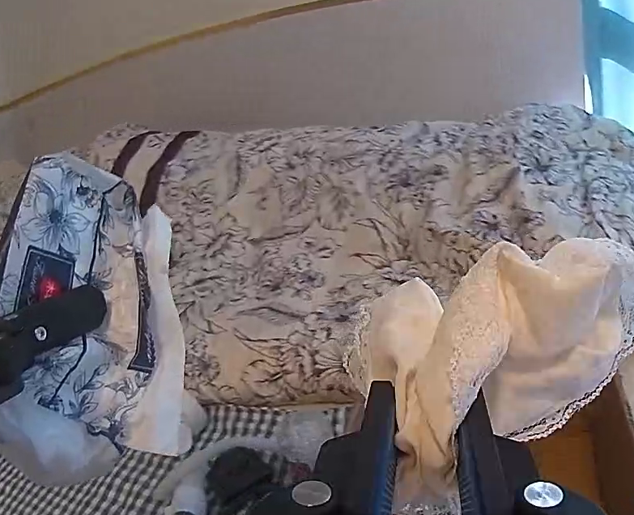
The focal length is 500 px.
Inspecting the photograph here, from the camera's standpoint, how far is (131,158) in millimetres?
1074

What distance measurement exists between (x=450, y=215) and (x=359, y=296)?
0.595 feet

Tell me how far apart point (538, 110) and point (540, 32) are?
435 millimetres

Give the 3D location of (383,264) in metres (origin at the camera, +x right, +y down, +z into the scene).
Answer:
(0.101, 0.010, 0.757)

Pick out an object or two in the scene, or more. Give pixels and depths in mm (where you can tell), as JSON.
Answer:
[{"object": "cream lace-edged cloth", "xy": [547, 325]}, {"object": "open cardboard box", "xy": [596, 454]}, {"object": "floral duvet", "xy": [385, 227], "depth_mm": 798}]

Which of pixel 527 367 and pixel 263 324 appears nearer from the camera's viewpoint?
pixel 527 367

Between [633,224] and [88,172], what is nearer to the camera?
[88,172]

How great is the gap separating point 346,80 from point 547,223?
0.83 metres

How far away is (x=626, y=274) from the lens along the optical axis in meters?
0.10

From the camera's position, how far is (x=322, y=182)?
0.91 m

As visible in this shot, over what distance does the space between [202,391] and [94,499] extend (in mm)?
229

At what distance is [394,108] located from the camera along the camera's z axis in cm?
129.1

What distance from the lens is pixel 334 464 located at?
86 mm

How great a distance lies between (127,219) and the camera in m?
0.21

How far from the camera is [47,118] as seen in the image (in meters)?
1.66

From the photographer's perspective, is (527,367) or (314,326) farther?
(314,326)

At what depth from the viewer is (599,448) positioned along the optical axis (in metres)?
0.41

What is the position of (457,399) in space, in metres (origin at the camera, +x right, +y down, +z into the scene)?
(0.028, 0.030, 0.098)
